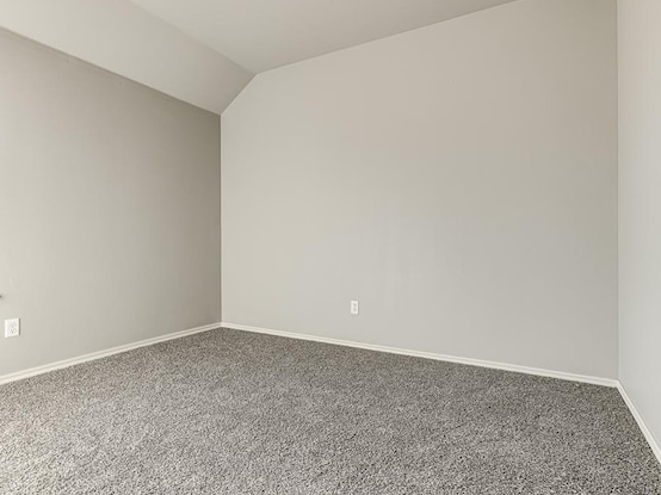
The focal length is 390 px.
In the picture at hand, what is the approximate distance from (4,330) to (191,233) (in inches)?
65.4

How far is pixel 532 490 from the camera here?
1.44 metres

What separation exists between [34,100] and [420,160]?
2833mm

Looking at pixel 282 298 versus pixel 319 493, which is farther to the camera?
pixel 282 298

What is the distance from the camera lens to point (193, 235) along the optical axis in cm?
399

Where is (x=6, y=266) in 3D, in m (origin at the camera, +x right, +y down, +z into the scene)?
(-2.15, 0.13, 2.67)

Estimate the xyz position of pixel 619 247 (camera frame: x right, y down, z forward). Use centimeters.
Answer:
(180, 0, 240)

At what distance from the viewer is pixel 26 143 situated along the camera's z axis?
2.75 m

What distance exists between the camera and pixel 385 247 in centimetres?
332

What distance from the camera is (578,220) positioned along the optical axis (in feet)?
8.39

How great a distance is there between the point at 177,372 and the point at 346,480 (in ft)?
5.63

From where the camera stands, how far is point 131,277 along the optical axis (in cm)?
345

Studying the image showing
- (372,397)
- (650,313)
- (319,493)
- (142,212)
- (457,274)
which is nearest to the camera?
(319,493)

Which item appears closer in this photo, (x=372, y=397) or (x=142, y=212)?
(x=372, y=397)

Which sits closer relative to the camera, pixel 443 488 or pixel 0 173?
pixel 443 488

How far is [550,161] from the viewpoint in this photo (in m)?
2.64

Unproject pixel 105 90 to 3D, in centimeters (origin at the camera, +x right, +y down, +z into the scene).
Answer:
(-182, -128, 323)

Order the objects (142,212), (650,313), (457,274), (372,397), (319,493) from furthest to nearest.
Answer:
1. (142,212)
2. (457,274)
3. (372,397)
4. (650,313)
5. (319,493)

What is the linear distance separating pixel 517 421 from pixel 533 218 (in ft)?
4.52

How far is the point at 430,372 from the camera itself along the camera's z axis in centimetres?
277

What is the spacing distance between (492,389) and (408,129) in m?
2.03

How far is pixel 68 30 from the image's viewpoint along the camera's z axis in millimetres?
2774

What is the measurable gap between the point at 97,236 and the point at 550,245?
342 centimetres
